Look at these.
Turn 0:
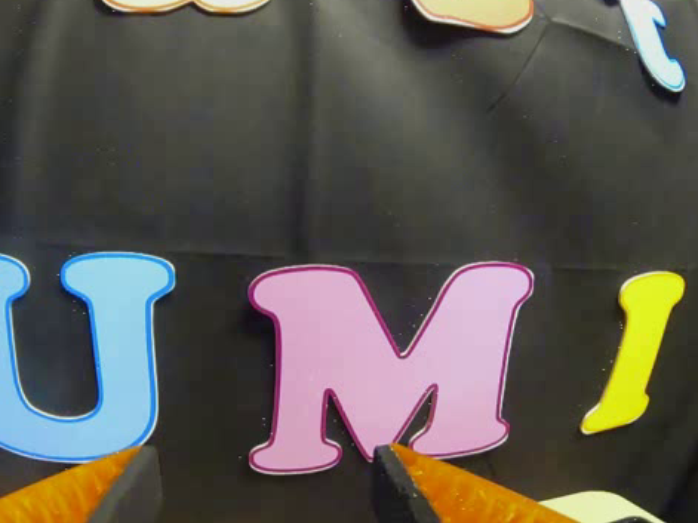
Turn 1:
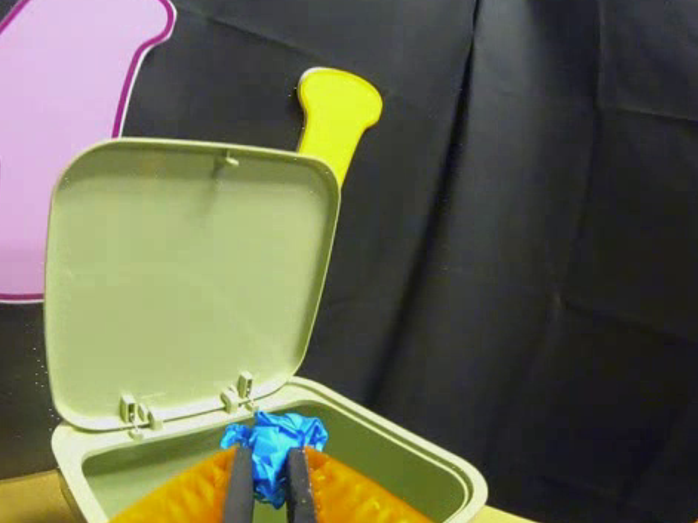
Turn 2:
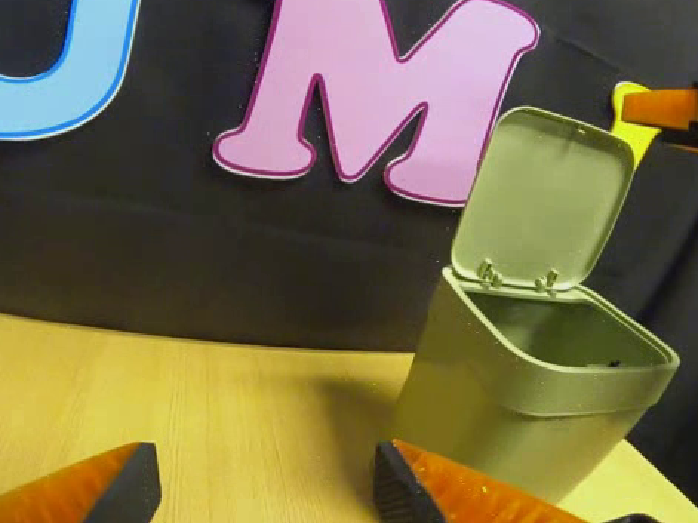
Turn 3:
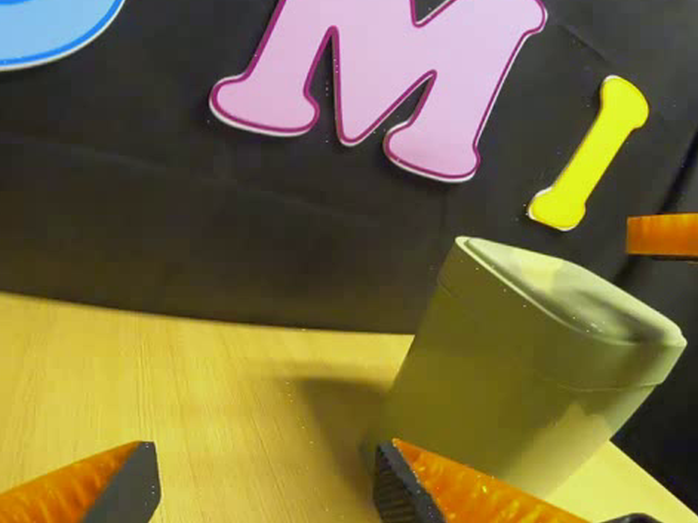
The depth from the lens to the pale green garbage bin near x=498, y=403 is 34 cm.
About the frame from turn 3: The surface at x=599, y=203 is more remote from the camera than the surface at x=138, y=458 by 62 cm.
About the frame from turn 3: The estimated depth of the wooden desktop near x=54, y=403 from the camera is 37 cm.
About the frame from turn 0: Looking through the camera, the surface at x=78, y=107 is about 44 cm away.
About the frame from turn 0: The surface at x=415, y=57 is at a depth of 53 cm.
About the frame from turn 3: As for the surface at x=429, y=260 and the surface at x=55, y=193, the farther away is the surface at x=429, y=260.
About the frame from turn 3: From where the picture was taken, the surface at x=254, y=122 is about 43 cm away.
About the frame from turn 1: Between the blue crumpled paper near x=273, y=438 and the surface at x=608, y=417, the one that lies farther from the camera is the surface at x=608, y=417.
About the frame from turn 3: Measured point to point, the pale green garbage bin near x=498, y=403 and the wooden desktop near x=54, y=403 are 39 cm apart.
